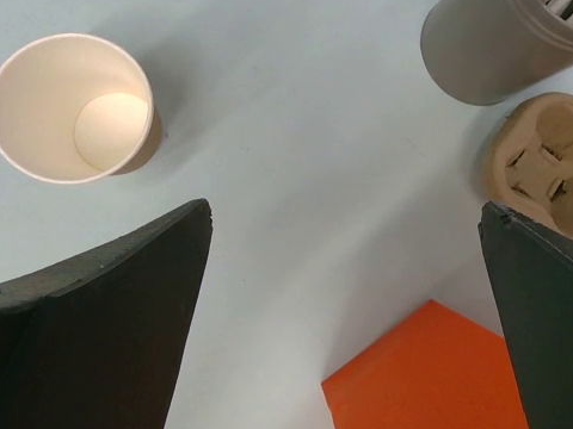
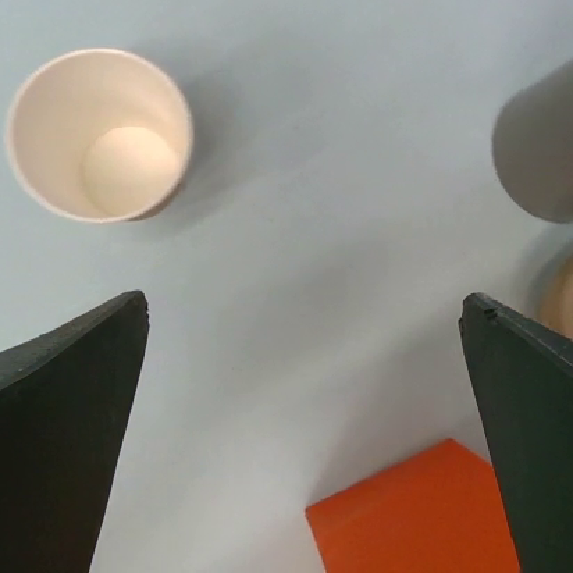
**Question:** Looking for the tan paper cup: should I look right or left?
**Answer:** left

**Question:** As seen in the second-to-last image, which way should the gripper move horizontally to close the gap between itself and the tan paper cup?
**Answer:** left

